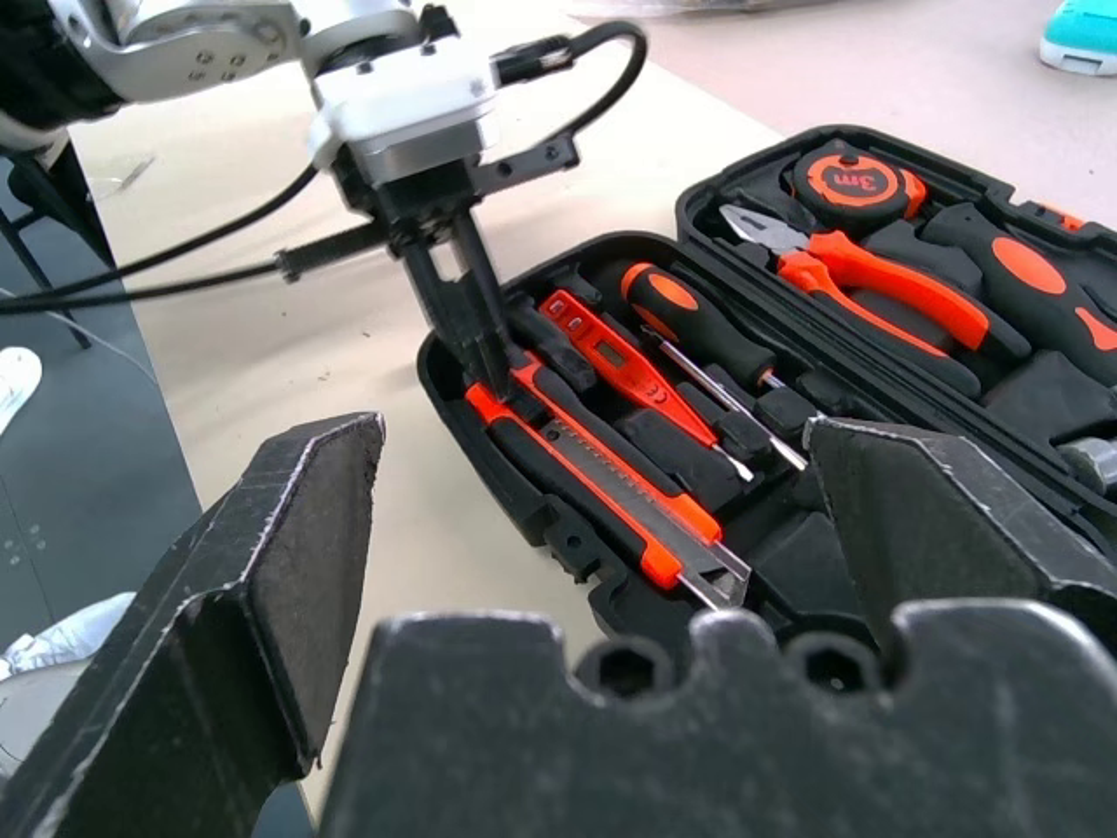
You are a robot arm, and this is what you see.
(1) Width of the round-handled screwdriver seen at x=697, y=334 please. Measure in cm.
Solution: 2.2 centimeters
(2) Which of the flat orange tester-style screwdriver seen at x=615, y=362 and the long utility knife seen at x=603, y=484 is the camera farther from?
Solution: the flat orange tester-style screwdriver
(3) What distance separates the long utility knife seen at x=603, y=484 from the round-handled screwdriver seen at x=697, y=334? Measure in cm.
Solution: 8.6 centimeters
